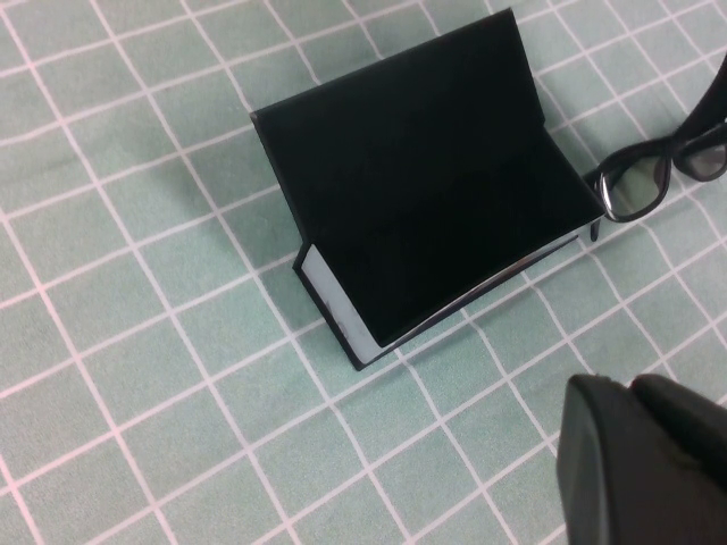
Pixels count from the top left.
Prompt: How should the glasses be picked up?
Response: Gently by the frame, avoiding the lenses.

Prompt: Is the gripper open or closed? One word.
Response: Open

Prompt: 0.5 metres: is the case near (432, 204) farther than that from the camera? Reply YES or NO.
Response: NO

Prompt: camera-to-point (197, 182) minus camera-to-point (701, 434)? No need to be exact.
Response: Along the optical axis, point (197, 182) lies beyond point (701, 434) by 0.28 metres.

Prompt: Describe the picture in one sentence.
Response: An open black case lies on a pale green checked cloth next to a pair of black-framed glasses, with dark gripper fingers at the right edge.

